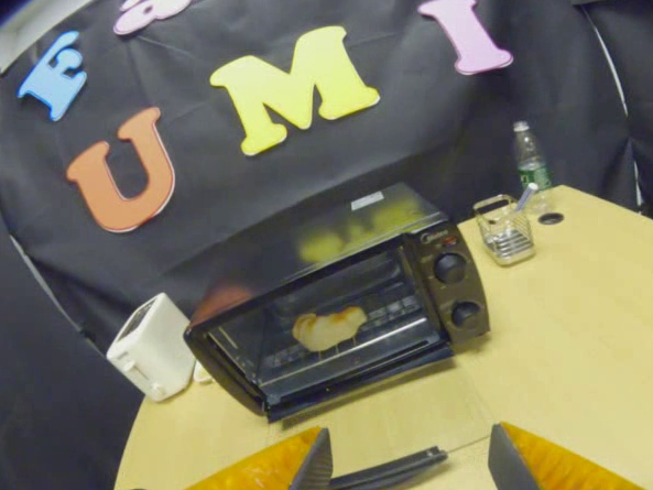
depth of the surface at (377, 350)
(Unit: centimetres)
Around 44 centimetres

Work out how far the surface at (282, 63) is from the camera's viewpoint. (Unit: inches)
Around 30 inches

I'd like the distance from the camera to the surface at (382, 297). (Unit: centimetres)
Around 51 centimetres

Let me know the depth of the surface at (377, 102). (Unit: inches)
Around 31 inches

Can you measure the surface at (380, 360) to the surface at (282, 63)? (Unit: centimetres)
Around 79 centimetres

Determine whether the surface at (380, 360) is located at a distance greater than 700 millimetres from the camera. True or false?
False

